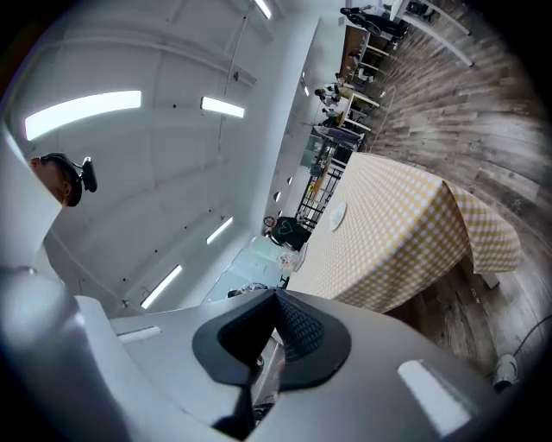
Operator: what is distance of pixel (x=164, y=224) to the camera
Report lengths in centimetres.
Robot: about 254.1 cm
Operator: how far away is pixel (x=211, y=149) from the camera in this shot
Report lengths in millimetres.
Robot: about 2973 mm
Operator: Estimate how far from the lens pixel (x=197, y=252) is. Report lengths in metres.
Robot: about 3.828 m
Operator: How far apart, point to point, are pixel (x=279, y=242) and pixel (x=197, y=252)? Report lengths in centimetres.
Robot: about 305.9 cm
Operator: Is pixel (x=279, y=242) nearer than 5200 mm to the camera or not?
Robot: yes
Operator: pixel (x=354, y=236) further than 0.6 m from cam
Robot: no
